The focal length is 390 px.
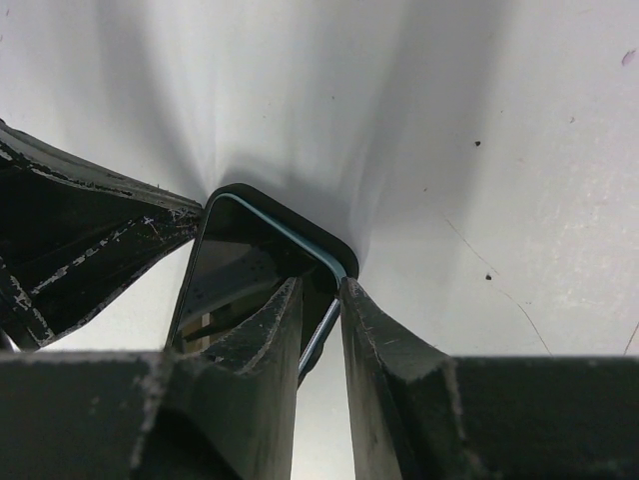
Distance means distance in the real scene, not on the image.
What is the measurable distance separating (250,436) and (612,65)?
14.2 centimetres

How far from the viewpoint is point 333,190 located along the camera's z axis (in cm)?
16.8

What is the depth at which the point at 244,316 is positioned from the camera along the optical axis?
0.636 ft

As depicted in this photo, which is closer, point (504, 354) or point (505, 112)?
point (505, 112)

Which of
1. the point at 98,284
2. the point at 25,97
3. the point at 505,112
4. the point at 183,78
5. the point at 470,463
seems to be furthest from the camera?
the point at 25,97

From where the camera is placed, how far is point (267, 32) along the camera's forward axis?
161 mm

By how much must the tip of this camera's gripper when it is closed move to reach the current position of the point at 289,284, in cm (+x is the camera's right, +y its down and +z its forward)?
(-1.1, -0.1, -1.5)

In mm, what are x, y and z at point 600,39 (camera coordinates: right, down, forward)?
(83, -59, 119)

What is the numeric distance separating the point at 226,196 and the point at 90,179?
5.6 centimetres

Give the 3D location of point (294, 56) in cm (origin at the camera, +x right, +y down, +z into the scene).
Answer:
(-1.3, -7.3, 15.9)

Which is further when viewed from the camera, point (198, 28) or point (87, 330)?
point (87, 330)

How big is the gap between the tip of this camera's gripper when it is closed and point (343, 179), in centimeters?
4.5

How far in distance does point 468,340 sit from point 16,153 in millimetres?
169

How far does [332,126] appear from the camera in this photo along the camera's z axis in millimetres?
160

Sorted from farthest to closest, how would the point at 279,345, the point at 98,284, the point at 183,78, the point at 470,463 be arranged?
the point at 183,78, the point at 98,284, the point at 279,345, the point at 470,463

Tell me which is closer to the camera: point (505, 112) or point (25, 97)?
point (505, 112)

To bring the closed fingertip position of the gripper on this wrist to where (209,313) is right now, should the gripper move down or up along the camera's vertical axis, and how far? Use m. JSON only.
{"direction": "down", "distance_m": 0.022}

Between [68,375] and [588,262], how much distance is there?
0.154 m

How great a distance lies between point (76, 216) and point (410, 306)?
0.437 ft

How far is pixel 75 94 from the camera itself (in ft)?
0.705

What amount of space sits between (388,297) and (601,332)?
0.079 metres

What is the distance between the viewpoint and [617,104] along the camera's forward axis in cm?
12.2

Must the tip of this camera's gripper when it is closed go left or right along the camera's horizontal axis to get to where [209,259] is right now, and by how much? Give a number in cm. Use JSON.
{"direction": "left", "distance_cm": 5.4}

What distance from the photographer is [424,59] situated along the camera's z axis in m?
0.140

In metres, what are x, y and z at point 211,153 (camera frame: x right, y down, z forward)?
(-0.054, -0.040, 0.189)

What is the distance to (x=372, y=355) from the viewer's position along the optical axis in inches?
3.06

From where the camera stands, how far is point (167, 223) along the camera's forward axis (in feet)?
0.565
